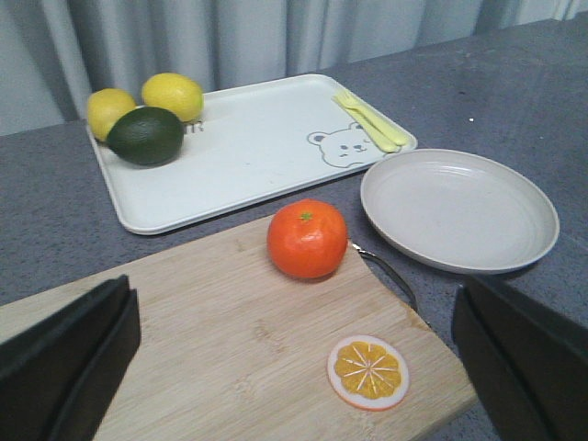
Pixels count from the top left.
Operator: is the spot at (162, 117) more distant from the lens than the spot at (70, 391)
True or false?
Robot: True.
Operator: How far does the spot at (436, 211) lie from the point of view of this shot? Answer in centimetres.
Robot: 49.7
Operator: How far into the scene is the spot at (70, 285), counting from the camera? Answer in centimetres.
Robot: 37.3
Operator: Which is the more faraway one, the spot at (316, 127) or the spot at (259, 246)?
Robot: spot at (316, 127)
